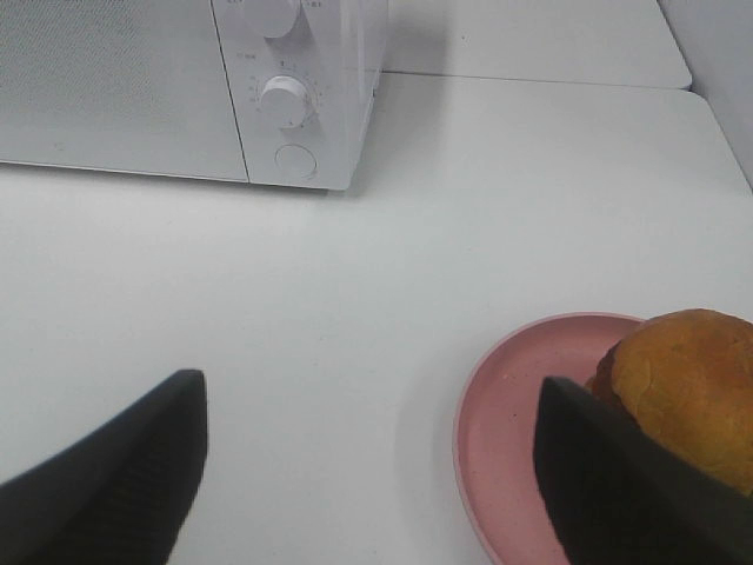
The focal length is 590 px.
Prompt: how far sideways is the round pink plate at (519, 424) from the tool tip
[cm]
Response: Right 8.7 centimeters

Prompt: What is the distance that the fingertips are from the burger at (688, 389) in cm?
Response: 19.3 centimeters

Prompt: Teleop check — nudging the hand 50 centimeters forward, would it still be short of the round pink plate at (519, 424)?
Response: No

